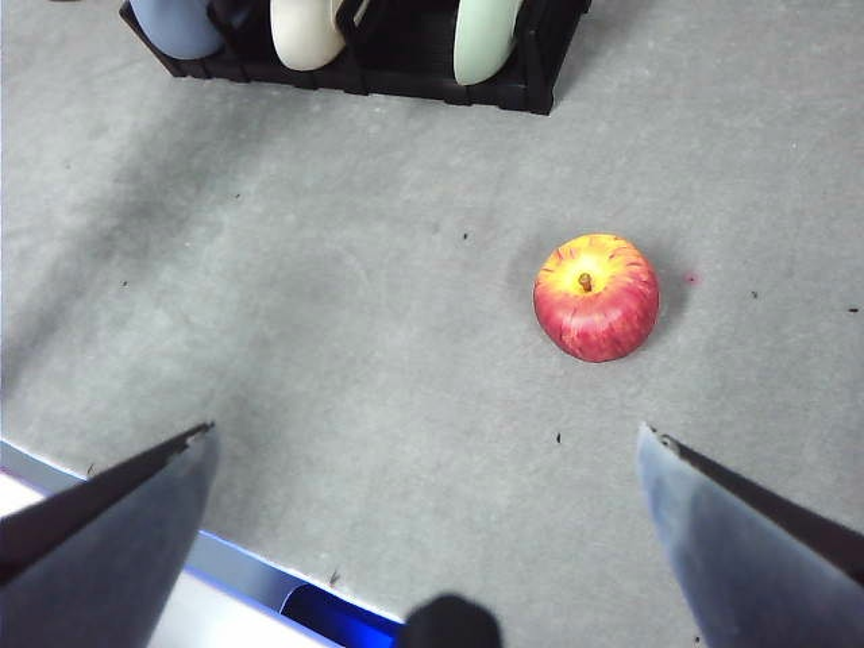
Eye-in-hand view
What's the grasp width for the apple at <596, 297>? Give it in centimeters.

7.3

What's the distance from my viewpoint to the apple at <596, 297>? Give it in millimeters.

336

